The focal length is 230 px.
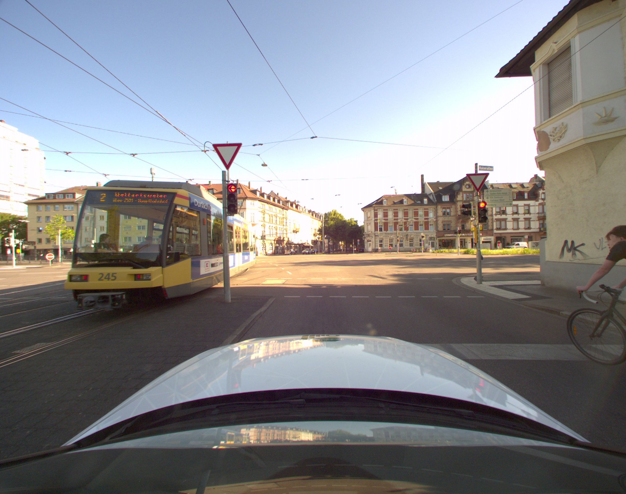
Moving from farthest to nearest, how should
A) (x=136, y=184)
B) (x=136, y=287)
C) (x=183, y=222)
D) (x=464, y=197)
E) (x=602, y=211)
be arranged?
(x=464, y=197) → (x=183, y=222) → (x=602, y=211) → (x=136, y=184) → (x=136, y=287)

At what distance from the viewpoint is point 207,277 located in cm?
705

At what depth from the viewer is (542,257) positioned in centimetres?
768

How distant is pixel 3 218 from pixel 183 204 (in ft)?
340

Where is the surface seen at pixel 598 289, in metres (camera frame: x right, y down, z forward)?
(3.59, 0.55, 2.99)

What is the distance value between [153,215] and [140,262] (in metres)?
4.11

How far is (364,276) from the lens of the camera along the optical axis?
1145 centimetres

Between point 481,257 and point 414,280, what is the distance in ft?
64.0

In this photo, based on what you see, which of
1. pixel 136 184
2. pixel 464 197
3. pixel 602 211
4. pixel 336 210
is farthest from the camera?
pixel 336 210

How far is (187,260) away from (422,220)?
5901cm

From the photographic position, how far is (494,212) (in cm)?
5701

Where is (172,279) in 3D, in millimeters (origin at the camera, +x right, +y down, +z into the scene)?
(-3375, 788, 5458)

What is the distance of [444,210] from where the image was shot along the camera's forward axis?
2452 inches

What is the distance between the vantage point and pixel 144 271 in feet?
15.7

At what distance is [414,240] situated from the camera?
57.6 m

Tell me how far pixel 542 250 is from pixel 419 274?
509cm

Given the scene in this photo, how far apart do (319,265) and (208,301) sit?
1157 cm

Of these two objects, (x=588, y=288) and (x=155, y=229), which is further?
(x=155, y=229)

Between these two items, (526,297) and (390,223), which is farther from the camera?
(390,223)

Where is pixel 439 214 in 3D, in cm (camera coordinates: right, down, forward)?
(2993, -762, 5727)

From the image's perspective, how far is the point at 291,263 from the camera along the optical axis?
66.8ft

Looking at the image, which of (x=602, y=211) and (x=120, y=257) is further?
(x=602, y=211)

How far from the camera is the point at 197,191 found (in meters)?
7.06
